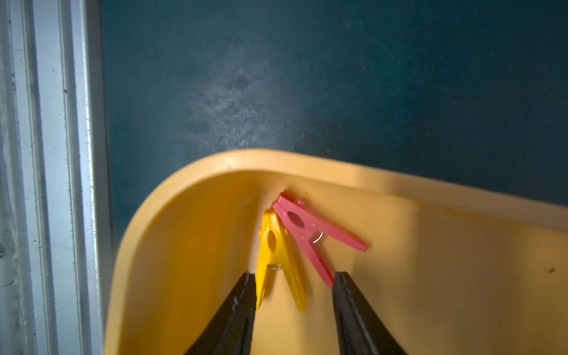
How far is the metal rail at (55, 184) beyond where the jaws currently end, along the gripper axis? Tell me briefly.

66mm along the approach axis.

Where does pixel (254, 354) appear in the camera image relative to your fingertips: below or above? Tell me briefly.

Pixel (254, 354) appears below the fingertips in the camera image.

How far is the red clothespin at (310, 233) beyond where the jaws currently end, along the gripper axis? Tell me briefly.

34mm along the approach axis.

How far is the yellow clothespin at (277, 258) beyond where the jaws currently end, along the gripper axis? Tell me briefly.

29mm along the approach axis.

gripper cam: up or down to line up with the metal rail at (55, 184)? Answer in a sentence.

The gripper should go up.

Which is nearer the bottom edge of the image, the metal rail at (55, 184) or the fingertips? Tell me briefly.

The fingertips are closer to the bottom edge than the metal rail at (55, 184).

